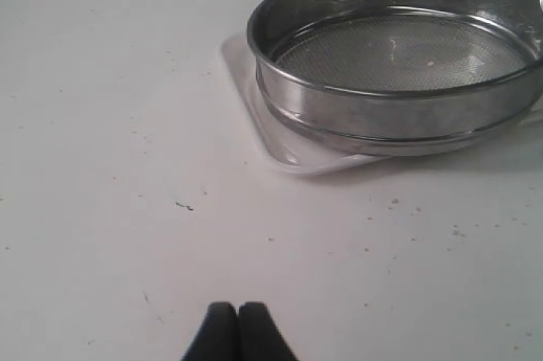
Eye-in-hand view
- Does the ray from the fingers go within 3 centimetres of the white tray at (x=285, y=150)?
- Nope
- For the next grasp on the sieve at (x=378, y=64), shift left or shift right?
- I'm going with right.
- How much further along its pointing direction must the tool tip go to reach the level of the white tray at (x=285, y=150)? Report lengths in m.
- About 0.243 metres along the axis.
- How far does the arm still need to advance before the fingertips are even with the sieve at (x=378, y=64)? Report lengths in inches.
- It's 12.5 inches.
